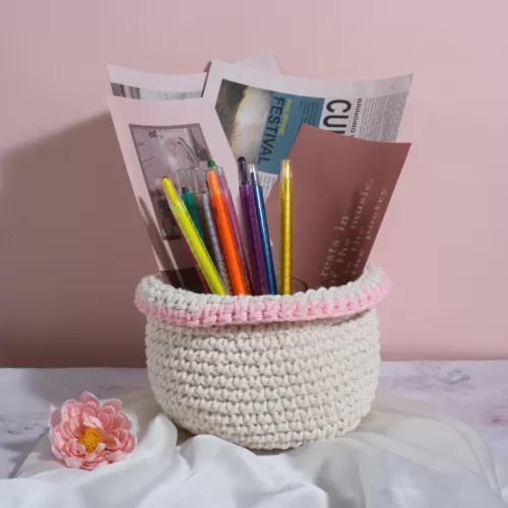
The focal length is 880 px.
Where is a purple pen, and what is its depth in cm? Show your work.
Location: (252, 232)
Edges: (241, 157), (261, 294)
Size in pixels = √((261 - 241)² + (294 - 157)²) = 138 px
True size ≈ 10.2 cm
Distance = focal length · true size / size in pixels = 880 · 10.2 / 138 = 65.0 cm
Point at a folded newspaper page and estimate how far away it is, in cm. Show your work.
Location: (297, 104)
Edges: (217, 112), (404, 106)
Size in pixels = √((404 - 217)² + (112 - 106)²) = 187 px
True size ≈ 15.6 cm
Distance = focal length · true size / size in pixels = 880 · 15.6 / 187 = 73.4 cm
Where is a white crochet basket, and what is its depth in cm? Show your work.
Location: (264, 361)
Edges: (148, 359), (378, 361)
Size in pixels = √((378 - 148)² + (361 - 359)²) = 230 px
True size ≈ 15.7 cm
Distance = focal length · true size / size in pixels = 880 · 15.7 / 230 = 60.1 cm
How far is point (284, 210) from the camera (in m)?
0.650
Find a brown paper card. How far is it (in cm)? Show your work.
Location: (335, 202)
Edges: (311, 286), (356, 139)
Size in pixels = √((356 - 311)² + (286 - 139)²) = 154 px
True size ≈ 11.8 cm
Distance = focal length · true size / size in pixels = 880 · 11.8 / 154 = 67.4 cm
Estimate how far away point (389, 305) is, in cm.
83.8
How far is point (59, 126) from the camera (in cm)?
80.5
